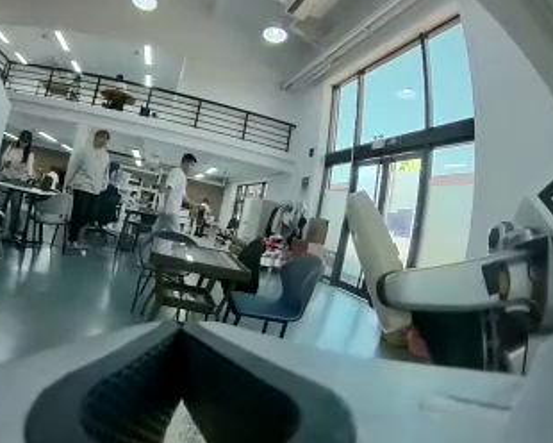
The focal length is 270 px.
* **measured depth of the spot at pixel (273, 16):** 558.9 cm
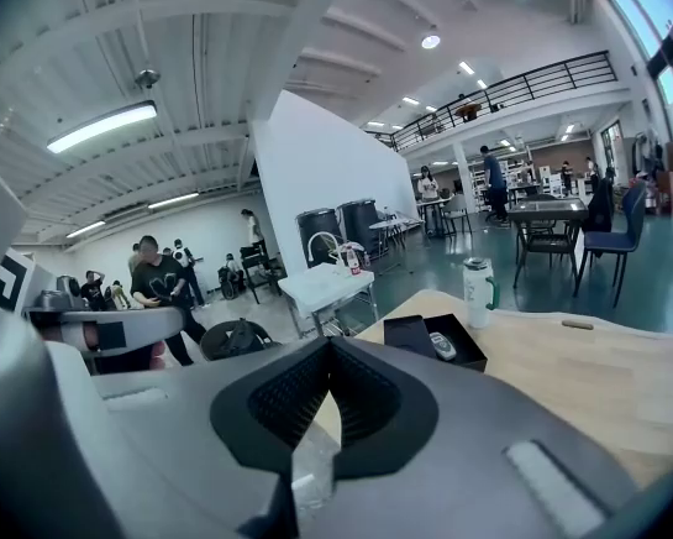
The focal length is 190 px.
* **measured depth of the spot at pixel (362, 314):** 169.6 cm
